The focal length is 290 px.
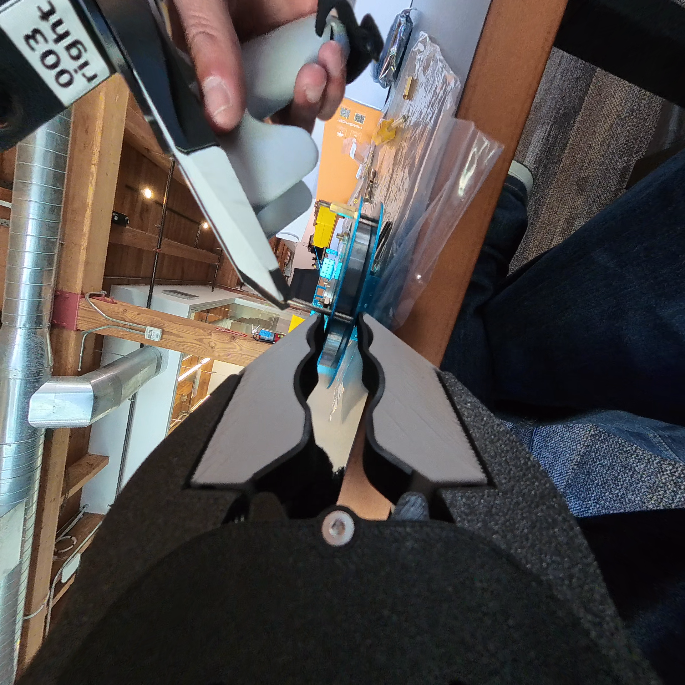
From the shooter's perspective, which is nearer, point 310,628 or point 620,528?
point 310,628

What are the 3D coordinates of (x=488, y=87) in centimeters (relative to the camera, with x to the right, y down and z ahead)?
(6.1, -10.7, 12.0)

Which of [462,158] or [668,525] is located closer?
[462,158]

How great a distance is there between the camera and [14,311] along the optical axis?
2.181m

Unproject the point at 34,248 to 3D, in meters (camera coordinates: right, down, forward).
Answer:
(-2.278, -0.697, 2.123)

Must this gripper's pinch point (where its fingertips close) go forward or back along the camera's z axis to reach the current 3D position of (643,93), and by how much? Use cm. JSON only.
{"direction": "forward", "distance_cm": 68.9}

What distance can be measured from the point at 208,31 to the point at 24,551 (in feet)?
14.341

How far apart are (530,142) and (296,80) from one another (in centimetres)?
166.1

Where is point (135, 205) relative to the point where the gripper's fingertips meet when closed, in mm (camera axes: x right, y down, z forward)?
(-2891, -1895, 3859)

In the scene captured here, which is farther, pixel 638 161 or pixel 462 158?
pixel 638 161

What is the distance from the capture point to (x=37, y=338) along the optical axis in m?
2.284

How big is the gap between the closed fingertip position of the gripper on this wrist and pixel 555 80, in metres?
1.839

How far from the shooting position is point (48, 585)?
10.896 ft

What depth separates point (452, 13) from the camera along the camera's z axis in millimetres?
173

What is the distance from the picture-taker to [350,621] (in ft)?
0.135

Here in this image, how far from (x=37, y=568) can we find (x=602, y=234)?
17.047 ft

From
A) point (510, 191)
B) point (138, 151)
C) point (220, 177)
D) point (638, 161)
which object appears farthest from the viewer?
point (138, 151)

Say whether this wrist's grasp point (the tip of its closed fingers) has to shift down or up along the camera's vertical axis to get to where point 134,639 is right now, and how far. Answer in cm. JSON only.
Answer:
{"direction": "down", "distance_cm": 5.5}

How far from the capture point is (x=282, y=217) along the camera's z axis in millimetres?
161

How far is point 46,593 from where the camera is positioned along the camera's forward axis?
3.329 m

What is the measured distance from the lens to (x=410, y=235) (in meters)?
0.132

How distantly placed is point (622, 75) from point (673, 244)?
0.614 metres

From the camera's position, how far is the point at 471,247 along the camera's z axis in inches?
5.28

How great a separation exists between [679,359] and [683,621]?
5.28 inches

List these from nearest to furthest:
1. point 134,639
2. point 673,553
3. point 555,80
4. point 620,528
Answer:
1. point 134,639
2. point 673,553
3. point 620,528
4. point 555,80

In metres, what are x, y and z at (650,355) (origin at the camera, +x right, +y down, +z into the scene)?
(0.199, 0.008, 0.186)

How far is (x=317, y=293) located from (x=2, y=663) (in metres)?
4.848
